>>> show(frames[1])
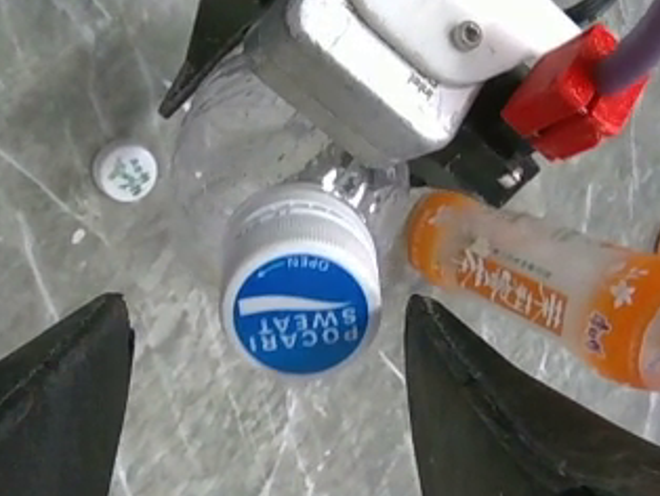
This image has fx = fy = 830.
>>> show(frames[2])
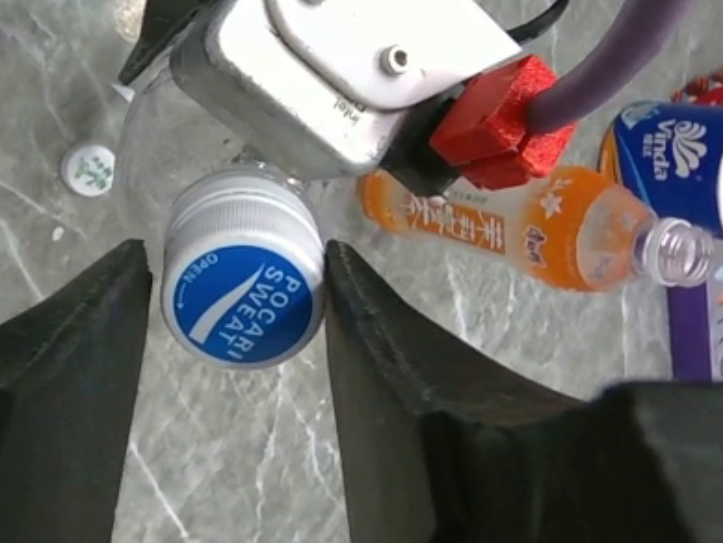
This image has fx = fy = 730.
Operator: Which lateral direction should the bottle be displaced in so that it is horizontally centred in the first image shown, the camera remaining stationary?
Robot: left
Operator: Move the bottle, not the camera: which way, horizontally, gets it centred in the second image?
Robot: left
